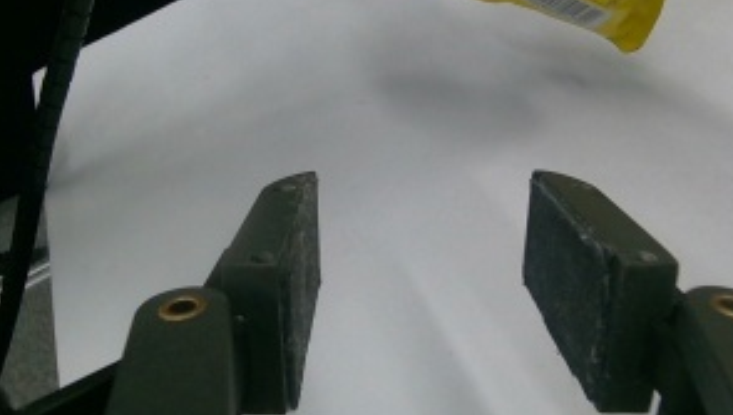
How much more remote from the camera is the spot at pixel x=98, y=234 than the spot at pixel x=483, y=172 (cm)? Round it. Leave out the unit.
Answer:
4
How much more remote from the camera is the spot at pixel x=11, y=118 than the spot at pixel x=426, y=242 (cm)? Round it. Leave out the unit.
Answer:
82
How much more remote from the camera is the spot at pixel x=68, y=254 than the spot at pixel x=441, y=209 (cm)? Round it. Leave out the unit.
Answer:
4
how far apart the spot at pixel x=426, y=242 and the spot at pixel x=483, y=172
[cm] Round it. Leave out the unit.
Answer:
4
How far off is the spot at pixel x=488, y=11 from whoever took this picture (cm)? Round it. Leave out the unit.
Answer:
28
